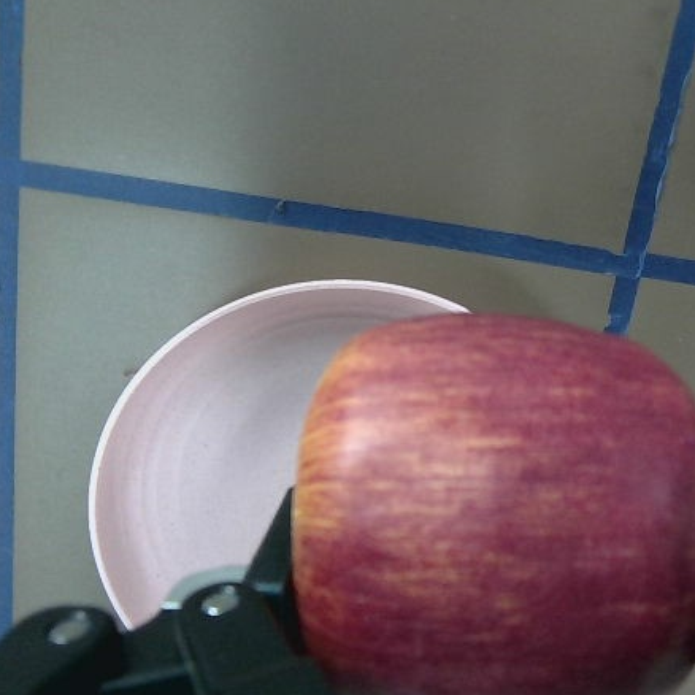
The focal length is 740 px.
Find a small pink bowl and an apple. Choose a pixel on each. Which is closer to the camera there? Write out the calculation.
Small pink bowl: at (197, 446), depth ≈ 29.8 cm
Apple: at (508, 545), depth ≈ 11.7 cm
Depths: 11.7 < 29.8
Closer to the camera: apple
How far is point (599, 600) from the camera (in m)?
0.11
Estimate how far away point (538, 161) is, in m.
0.28
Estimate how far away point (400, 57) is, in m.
0.27
